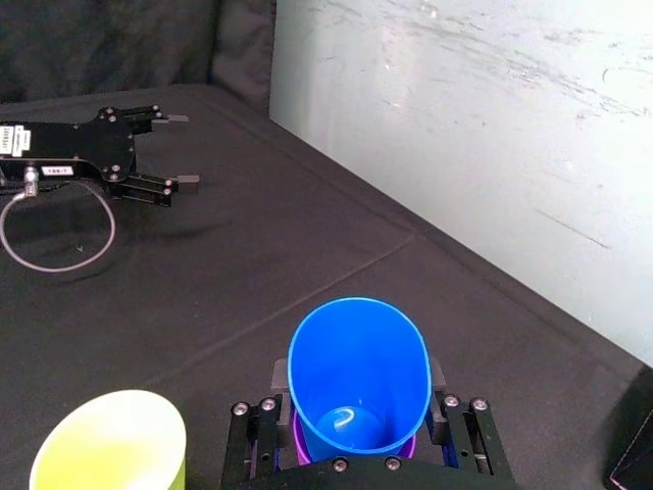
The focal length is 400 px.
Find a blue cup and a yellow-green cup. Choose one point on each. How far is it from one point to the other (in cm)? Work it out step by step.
Blue cup: at (357, 379), depth ~ 19.5 cm
Yellow-green cup: at (113, 449), depth ~ 21.1 cm
Offset in the image plane ~ 13.5 cm
Depth offset = 21.1 - 19.5 = 1.6 cm
Total distance = sqrt(offset in the image plane**2 + depth offset**2) = sqrt(13.5**2 + 1.6**2) = 13.6 cm
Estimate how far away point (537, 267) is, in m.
0.699
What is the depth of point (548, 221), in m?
0.655
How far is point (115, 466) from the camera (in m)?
0.214
